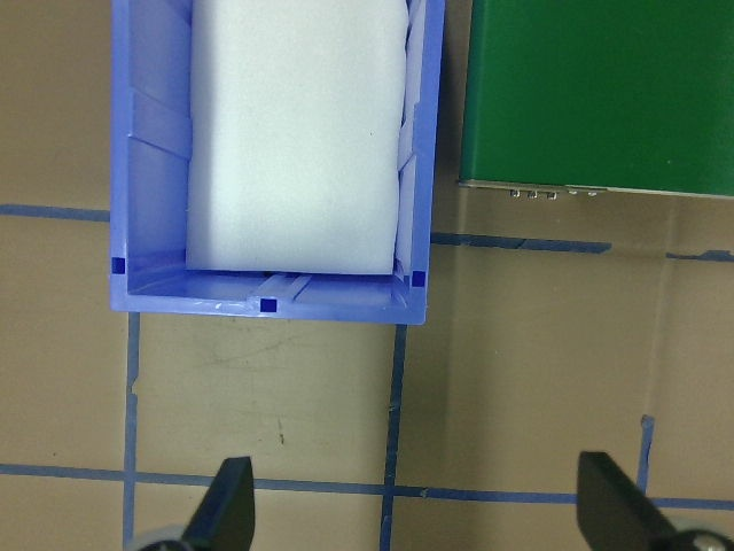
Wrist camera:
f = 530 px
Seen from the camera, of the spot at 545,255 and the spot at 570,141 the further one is the spot at 545,255.
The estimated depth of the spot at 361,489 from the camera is 49.2 centimeters.
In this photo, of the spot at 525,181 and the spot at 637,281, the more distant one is the spot at 637,281.
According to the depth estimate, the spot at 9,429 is 48.4 centimeters from the camera.
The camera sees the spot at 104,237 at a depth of 46.7 centimeters.
